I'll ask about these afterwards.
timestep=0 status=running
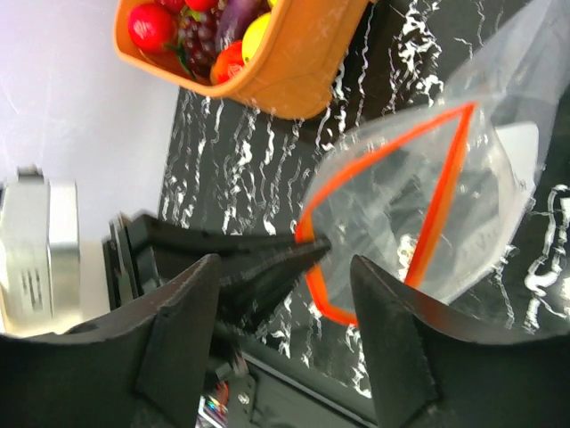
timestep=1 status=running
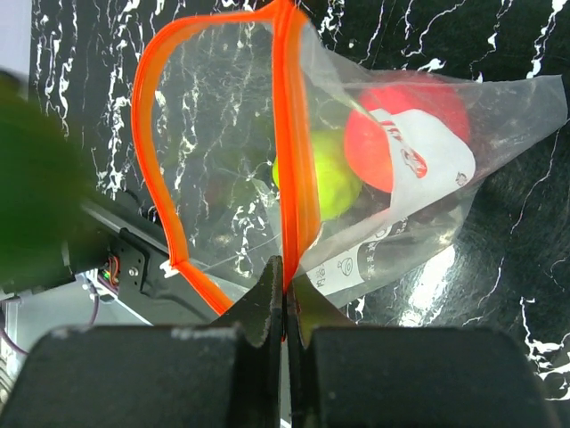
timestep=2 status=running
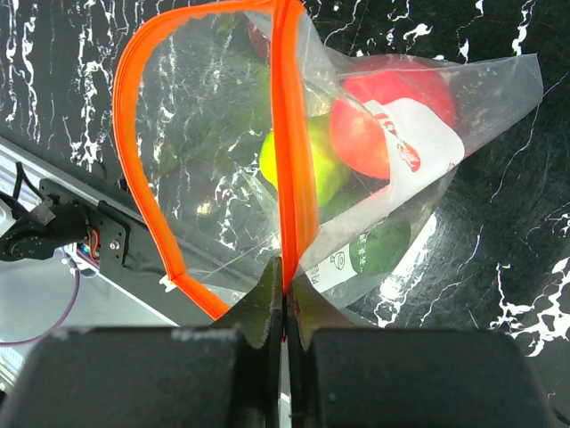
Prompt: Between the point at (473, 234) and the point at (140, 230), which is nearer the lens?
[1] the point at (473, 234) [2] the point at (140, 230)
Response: 1

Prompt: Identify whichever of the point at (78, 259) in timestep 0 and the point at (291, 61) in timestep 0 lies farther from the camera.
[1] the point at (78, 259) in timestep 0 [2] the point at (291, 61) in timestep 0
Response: 2

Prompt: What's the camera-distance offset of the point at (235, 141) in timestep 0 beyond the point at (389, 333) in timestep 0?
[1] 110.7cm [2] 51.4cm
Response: 2

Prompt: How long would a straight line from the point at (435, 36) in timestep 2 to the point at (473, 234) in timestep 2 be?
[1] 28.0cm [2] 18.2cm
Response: 2

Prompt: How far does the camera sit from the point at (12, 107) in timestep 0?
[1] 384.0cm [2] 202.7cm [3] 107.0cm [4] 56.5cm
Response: 4

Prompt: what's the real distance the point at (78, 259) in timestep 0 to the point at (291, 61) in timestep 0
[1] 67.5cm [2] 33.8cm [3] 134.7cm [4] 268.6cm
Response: 2

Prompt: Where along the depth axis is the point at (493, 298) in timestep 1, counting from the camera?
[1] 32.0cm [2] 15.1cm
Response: 1

